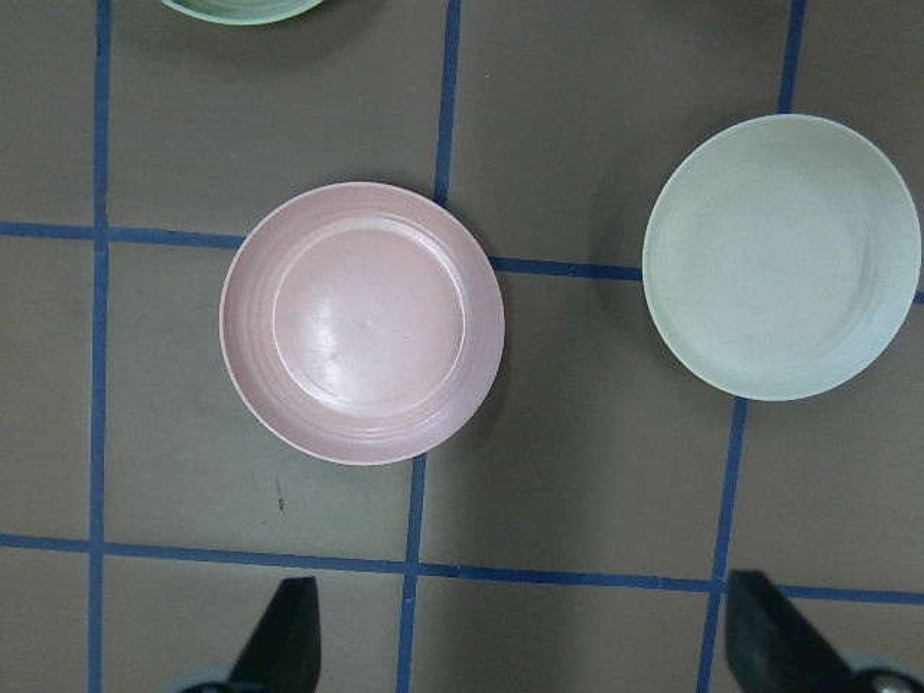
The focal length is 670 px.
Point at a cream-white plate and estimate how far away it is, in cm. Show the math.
Location: (780, 257)
Edges: (781, 114), (781, 400)
Apparent size = 400 - 114 = 286 px
True size ~ 20.3 cm
Distance from the camera = focal length * true size / apparent size = 670 * 20.3 / 286 = 47.6 cm
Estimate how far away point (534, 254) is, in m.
0.496
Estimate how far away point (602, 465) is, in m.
0.518
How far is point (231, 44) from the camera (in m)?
0.470
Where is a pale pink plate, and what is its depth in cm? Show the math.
Location: (363, 321)
Edges: (220, 324), (504, 324)
Apparent size = 504 - 220 = 284 px
True size ~ 20.5 cm
Distance from the camera = focal length * true size / apparent size = 670 * 20.5 / 284 = 48.4 cm
